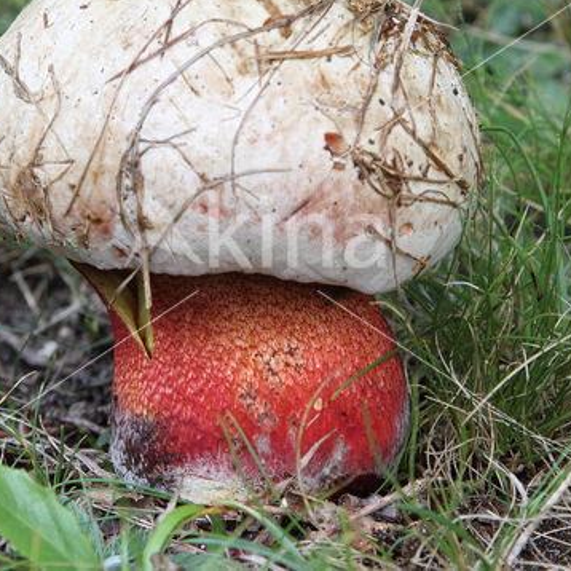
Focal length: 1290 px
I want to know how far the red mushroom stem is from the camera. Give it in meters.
about 0.325 m
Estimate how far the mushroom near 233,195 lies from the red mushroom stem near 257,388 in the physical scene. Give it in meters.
about 0.058 m
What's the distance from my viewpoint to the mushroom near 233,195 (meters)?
about 0.293 m
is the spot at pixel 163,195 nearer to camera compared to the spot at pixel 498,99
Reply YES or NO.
YES
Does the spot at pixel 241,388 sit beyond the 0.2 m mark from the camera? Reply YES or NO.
YES
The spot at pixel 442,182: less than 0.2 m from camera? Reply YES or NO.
NO
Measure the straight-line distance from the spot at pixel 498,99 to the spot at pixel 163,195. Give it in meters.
about 0.164 m
